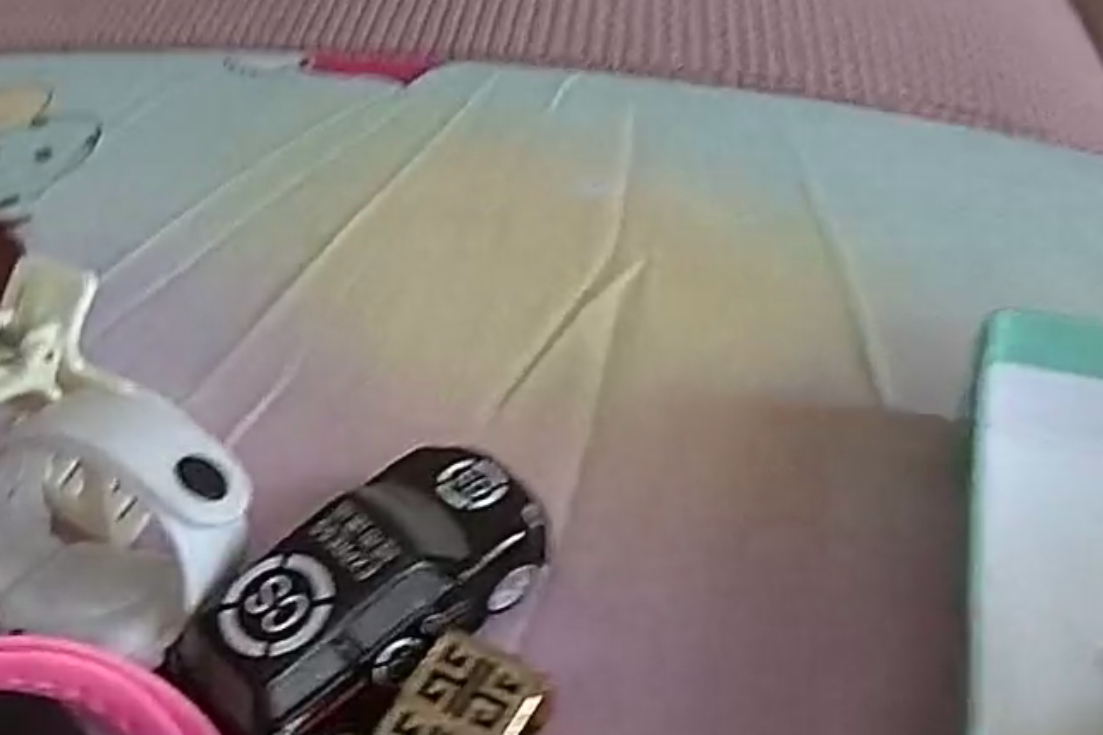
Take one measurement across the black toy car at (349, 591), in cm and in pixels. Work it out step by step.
Physical size ≈ 3.1 cm
Endpoints: (293, 530), (418, 665)
Size in the image = √((418 - 293)² + (665 - 530)²) = 184 px
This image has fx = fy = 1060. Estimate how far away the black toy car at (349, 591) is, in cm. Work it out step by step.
Distance from the camera = focal length × physical size / size in the image = 1060 × 3.1 / 184 = 17.9 cm
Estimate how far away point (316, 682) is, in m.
0.166
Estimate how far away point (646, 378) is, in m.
0.227
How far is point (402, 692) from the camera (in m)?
0.169
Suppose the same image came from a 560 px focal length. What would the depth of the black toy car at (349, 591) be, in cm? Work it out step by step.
Distance from the camera = focal length × physical size / size in the image = 560 × 3.1 / 184 = 9.4 cm
